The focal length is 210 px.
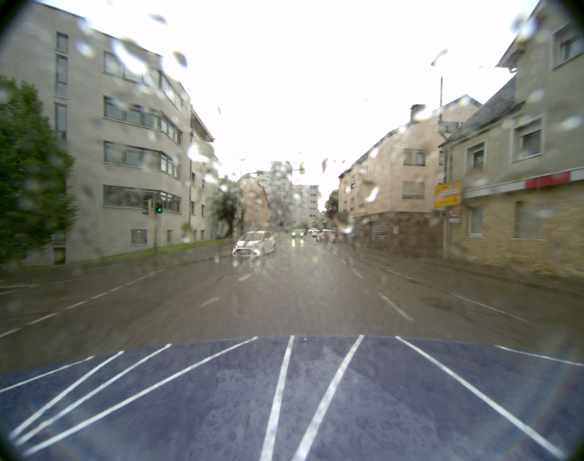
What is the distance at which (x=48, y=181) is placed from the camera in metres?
9.50

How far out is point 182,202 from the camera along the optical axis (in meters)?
18.4

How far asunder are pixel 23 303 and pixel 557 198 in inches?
647

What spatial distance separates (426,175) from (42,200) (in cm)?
2358

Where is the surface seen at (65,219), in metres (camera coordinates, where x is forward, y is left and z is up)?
(10.03, 11.16, 0.67)

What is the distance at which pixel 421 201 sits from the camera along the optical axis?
55.2ft

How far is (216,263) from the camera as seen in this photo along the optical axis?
35.4ft

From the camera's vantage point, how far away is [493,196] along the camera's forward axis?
28.6 ft

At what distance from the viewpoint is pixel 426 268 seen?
31.2 ft

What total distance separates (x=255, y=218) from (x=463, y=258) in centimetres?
3525

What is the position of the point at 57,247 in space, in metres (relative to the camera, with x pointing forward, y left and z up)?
(12.45, 14.30, -0.92)

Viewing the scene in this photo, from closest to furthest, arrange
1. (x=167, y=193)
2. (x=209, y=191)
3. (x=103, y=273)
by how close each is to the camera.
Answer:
(x=103, y=273) → (x=167, y=193) → (x=209, y=191)

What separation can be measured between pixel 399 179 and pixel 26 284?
21.4m

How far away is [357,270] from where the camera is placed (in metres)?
8.51

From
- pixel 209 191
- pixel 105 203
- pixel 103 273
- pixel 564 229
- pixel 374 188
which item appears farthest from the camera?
pixel 209 191

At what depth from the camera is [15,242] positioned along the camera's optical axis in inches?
354

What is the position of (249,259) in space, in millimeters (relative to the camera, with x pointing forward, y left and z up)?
(11586, 2490, -1520)

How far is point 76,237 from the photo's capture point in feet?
42.2

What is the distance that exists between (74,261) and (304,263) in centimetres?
1447

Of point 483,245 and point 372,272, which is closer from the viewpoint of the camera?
point 372,272

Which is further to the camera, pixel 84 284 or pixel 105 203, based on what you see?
pixel 105 203

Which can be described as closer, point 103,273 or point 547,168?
point 547,168

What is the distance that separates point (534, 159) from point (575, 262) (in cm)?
388
